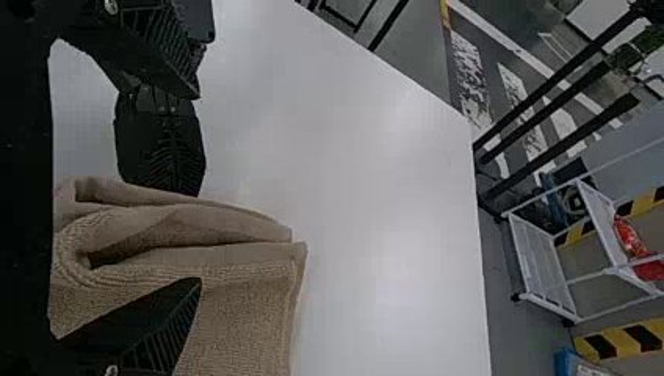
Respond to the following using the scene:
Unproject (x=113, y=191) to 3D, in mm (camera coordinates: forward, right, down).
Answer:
(231, -153, 4)

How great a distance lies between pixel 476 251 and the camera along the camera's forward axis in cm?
47.0

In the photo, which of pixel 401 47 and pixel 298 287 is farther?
pixel 401 47

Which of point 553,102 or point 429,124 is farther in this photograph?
point 553,102

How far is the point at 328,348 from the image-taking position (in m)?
0.298

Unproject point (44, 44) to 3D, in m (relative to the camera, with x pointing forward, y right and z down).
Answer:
(0.101, -0.087, -0.042)

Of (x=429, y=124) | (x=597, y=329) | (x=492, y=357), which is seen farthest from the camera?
(x=597, y=329)

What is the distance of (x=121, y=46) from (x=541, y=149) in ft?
11.548

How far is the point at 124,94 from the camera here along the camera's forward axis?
22.5 cm

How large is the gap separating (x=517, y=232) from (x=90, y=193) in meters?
2.156

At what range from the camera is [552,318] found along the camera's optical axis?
1.830 m

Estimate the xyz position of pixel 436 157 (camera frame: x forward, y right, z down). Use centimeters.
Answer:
(55.5, 16.2, -4.7)

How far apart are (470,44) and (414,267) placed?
4.115 metres

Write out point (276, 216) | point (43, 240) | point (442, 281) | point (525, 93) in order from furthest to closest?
point (525, 93) → point (442, 281) → point (276, 216) → point (43, 240)

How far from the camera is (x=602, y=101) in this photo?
17.369 feet

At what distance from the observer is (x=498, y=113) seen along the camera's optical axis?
3091mm

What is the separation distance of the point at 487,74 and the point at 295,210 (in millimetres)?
3785

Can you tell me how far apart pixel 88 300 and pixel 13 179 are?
14.9cm

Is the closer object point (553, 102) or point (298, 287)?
point (298, 287)

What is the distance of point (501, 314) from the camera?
5.436 feet

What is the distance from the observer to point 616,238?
158.4cm

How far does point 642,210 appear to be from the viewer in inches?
70.53

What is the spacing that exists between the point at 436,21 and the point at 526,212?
8.069 ft
